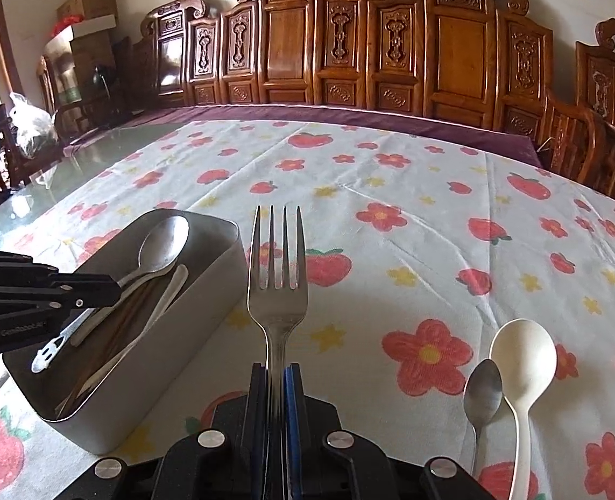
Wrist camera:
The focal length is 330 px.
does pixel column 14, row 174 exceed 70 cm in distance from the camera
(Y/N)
Y.
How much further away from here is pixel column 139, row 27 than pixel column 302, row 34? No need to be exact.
31 cm.
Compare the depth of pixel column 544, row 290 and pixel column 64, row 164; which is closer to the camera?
Pixel column 544, row 290.
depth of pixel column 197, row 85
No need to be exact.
149 cm.
